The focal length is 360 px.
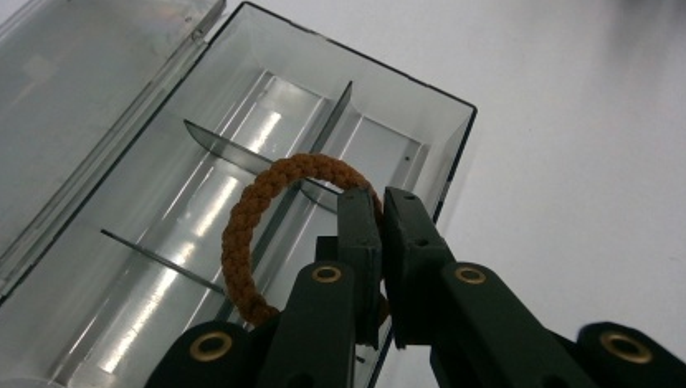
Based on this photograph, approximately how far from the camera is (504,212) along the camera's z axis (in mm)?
201

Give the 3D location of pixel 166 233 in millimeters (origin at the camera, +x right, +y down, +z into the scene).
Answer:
(-85, 19, 172)

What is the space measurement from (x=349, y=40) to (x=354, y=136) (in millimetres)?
70

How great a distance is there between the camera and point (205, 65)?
0.163 metres

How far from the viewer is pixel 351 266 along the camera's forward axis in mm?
78

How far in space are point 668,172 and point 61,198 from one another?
0.322 metres

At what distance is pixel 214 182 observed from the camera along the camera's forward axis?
18.3 cm

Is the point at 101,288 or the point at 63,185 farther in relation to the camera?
the point at 101,288

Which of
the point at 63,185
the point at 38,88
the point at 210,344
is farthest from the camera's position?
the point at 38,88

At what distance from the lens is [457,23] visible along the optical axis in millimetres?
245

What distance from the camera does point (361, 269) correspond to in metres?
0.078

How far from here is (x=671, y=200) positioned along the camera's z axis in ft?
0.713

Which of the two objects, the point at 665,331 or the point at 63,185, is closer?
the point at 63,185

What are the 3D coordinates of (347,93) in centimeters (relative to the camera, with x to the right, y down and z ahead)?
(0.3, -5.3, 18.8)

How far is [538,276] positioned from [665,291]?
0.075 metres

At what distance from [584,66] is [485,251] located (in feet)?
0.525

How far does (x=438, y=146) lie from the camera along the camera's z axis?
0.675ft

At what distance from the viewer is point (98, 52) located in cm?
20.0

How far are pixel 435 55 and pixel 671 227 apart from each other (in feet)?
0.577

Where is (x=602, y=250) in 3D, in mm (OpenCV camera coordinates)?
(146, 32, 200)

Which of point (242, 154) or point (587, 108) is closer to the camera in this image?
point (242, 154)

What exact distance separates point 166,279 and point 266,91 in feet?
0.367

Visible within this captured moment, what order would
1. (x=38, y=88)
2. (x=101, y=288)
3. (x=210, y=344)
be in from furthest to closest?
(x=38, y=88) > (x=101, y=288) > (x=210, y=344)
